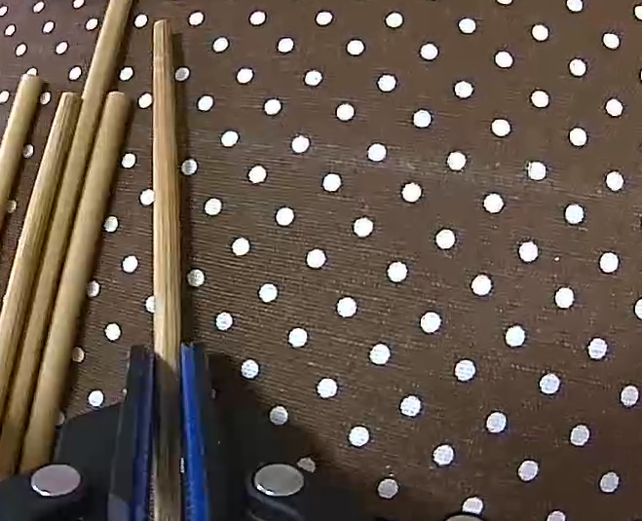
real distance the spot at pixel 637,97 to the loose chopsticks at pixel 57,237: 13 cm
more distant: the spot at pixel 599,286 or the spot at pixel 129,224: the spot at pixel 129,224
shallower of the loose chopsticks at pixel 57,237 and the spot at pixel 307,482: the spot at pixel 307,482
